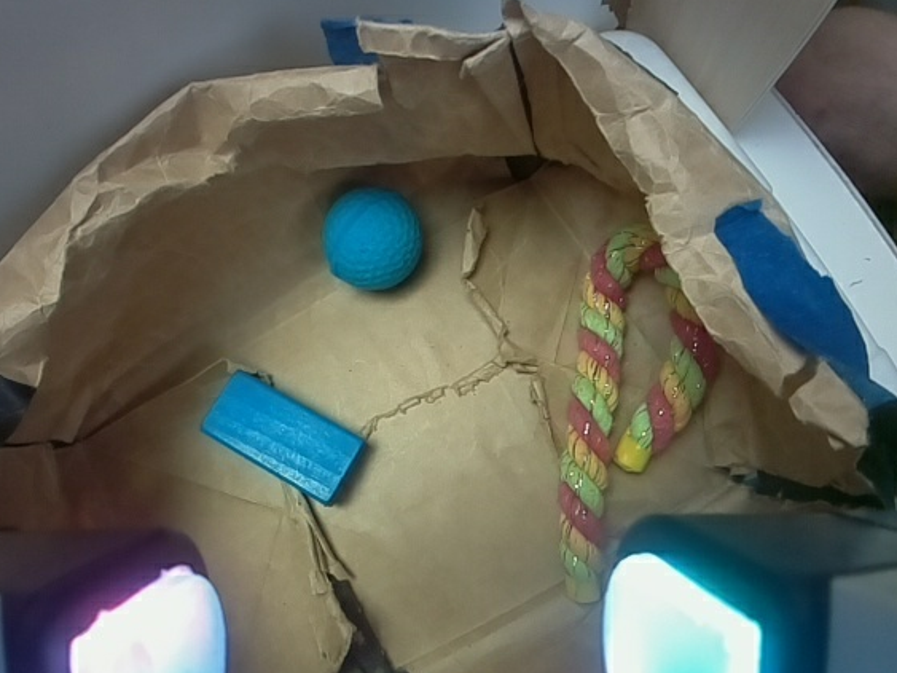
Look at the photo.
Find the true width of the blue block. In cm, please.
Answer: 3.0 cm
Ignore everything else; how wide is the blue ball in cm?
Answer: 4.1 cm
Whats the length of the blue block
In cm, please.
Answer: 6.3 cm
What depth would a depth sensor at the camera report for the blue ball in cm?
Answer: 20.2 cm
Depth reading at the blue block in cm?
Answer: 21.1 cm
